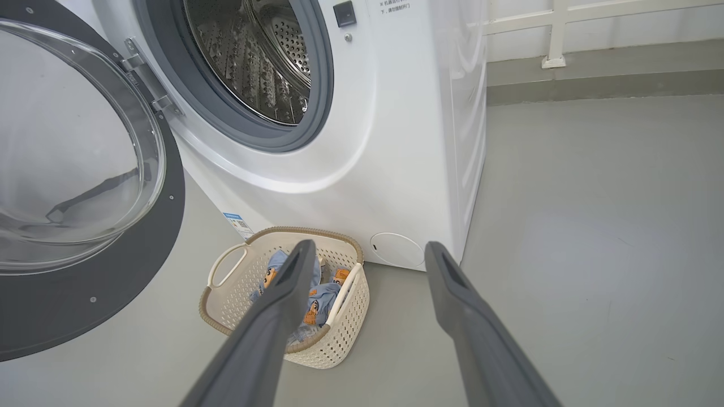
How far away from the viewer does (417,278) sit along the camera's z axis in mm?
541

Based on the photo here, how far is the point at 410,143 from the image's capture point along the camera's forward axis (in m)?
0.339

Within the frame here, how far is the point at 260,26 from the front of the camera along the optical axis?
0.583 meters

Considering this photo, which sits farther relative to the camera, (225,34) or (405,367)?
(225,34)

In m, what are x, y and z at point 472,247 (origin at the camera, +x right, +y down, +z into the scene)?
(0.223, 0.094, 0.558)

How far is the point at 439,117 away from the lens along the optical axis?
304 mm

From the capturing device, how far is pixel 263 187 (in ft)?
1.776

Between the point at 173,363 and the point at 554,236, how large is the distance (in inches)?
31.48

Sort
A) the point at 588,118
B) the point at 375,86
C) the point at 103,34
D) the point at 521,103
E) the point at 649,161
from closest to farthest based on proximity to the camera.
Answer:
1. the point at 375,86
2. the point at 103,34
3. the point at 649,161
4. the point at 588,118
5. the point at 521,103

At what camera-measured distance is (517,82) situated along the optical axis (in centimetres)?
88.6

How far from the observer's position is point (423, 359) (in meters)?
0.431

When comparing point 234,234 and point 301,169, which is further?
point 234,234

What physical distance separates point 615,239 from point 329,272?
533mm

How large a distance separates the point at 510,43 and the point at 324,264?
1008mm

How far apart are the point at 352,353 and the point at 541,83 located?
0.936 metres

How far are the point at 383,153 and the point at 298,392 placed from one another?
405 millimetres

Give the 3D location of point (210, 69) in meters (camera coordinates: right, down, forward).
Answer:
(-0.265, -0.233, 0.487)

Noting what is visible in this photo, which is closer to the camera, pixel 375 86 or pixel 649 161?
pixel 375 86

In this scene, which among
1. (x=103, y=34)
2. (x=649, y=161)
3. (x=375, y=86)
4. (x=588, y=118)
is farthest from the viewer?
(x=588, y=118)

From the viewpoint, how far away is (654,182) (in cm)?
54.1

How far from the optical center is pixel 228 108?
1.624ft

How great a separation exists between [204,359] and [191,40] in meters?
0.584

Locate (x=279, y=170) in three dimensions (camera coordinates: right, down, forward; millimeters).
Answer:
(-149, -55, 513)
